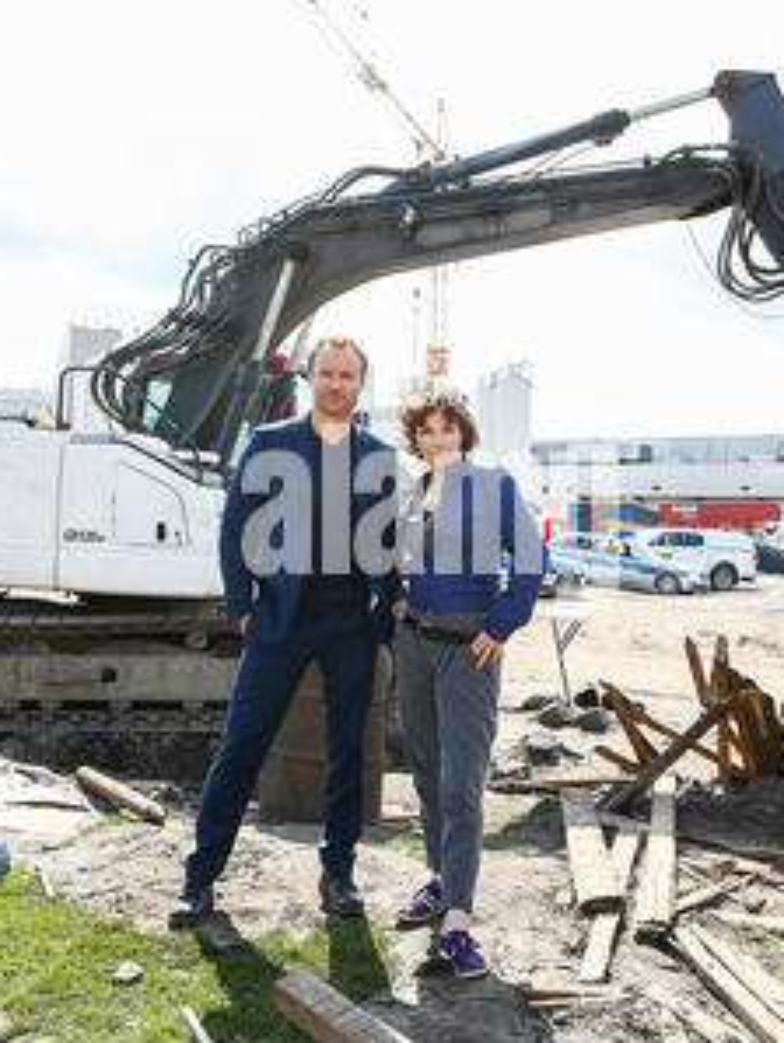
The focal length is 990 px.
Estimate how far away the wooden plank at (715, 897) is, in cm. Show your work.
Edge pixels: (675, 910), (755, 876)
Actual size ≈ 37.6 cm
Apparent size = √((755 − 675)² + (910 − 876)²) = 87 px
Distance from the camera = focal length × actual size / apparent size = 990 × 37.6 / 87 = 427.9 cm
